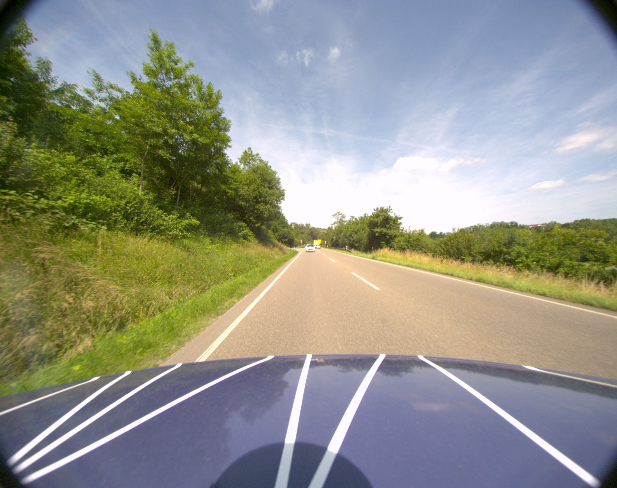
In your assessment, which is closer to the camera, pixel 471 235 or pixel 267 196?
pixel 471 235

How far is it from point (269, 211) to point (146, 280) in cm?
1915

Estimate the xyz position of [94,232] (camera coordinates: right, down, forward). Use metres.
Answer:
(-6.09, -0.41, 6.14)

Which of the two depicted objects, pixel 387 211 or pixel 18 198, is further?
pixel 387 211

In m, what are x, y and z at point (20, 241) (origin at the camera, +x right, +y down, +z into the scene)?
(-6.46, -0.12, 4.84)

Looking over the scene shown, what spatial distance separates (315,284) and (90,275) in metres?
6.66

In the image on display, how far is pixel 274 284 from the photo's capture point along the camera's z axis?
29.9ft

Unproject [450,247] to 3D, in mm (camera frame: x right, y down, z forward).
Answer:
(12281, 126, 18935)

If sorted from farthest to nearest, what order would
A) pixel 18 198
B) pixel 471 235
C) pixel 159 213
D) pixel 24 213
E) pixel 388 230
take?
pixel 388 230, pixel 471 235, pixel 159 213, pixel 18 198, pixel 24 213

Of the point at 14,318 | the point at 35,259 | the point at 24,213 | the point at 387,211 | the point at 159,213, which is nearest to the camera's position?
the point at 14,318

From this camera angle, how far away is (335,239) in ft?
225

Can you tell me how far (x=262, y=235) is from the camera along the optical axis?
32659mm

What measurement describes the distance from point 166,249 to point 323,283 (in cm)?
678

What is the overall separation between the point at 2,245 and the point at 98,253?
2.09 m

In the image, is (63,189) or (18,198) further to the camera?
(63,189)

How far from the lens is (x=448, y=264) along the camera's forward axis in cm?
1614

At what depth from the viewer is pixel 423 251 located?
24631 mm

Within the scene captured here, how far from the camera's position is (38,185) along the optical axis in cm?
613

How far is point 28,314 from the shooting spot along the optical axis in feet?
12.6

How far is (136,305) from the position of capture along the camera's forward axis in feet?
17.1

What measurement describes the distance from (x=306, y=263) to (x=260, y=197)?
11.5 meters

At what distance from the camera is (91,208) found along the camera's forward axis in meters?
6.95

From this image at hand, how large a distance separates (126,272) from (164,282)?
39.3 inches
